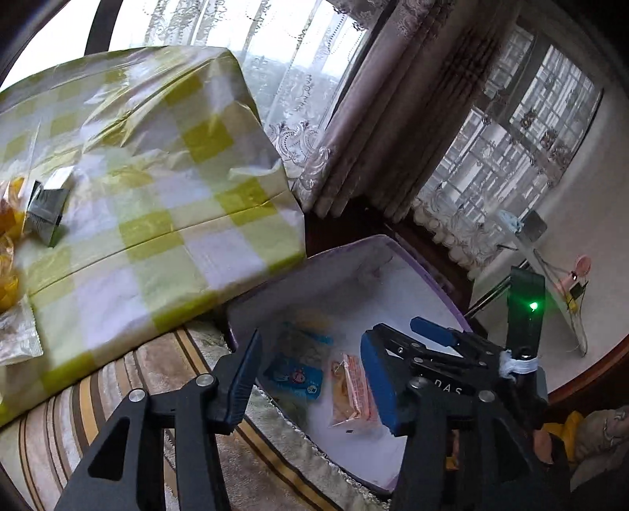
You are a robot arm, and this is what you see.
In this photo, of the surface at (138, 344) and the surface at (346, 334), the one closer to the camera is the surface at (138, 344).
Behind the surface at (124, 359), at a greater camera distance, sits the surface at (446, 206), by 1.30 m.
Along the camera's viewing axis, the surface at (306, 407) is 0.27 m out.
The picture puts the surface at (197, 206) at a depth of 0.23 m.
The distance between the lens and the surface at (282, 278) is 0.26 m.
